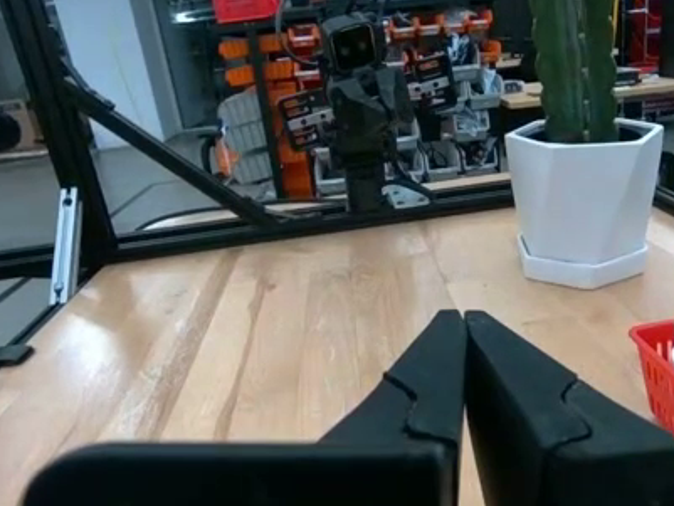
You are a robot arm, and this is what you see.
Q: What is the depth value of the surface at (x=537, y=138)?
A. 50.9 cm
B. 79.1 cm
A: A. 50.9 cm
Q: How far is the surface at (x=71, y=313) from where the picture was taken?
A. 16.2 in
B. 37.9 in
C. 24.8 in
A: C. 24.8 in
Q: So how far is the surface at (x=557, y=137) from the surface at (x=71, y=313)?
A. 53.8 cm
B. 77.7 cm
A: A. 53.8 cm
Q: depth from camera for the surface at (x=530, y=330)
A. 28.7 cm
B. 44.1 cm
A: B. 44.1 cm
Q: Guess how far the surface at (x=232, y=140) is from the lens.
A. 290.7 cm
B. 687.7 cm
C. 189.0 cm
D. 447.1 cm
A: A. 290.7 cm
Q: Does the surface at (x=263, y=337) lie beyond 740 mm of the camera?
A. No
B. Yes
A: A. No
